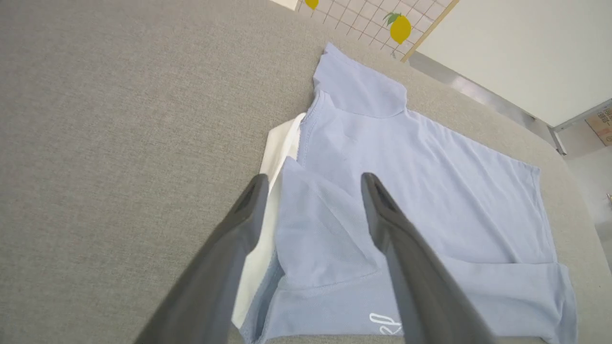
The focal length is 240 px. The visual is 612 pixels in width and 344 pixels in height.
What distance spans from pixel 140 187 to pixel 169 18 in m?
0.219

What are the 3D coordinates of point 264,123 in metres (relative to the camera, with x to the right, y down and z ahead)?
(-0.047, -0.055, 0.261)

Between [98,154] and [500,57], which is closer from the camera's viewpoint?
[98,154]

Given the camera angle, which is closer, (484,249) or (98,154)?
(98,154)

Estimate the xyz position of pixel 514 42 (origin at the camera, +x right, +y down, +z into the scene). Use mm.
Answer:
(926, -572, 974)

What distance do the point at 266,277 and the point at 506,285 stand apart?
0.316m

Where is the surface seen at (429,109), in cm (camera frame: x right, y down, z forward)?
(21.2, -10.8, 39.4)

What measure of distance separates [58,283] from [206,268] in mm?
185

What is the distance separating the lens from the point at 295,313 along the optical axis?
0.675 ft

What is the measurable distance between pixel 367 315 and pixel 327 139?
0.187 metres

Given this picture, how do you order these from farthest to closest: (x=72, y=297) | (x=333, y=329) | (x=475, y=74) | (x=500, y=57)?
(x=475, y=74)
(x=500, y=57)
(x=333, y=329)
(x=72, y=297)

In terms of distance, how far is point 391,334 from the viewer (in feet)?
0.732

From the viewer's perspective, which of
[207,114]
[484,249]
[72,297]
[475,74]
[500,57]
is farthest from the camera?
[475,74]

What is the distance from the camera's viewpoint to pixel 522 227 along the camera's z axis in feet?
1.200

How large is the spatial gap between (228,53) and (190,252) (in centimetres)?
23.1

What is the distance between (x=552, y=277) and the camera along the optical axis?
1.147 ft

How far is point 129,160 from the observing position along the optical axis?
199mm

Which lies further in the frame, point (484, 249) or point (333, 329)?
point (484, 249)

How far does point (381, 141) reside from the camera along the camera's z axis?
0.312 metres

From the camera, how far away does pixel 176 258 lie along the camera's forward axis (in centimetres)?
18.9

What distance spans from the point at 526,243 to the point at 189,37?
0.561m

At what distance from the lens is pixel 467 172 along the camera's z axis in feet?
1.180

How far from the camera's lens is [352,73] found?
343 millimetres
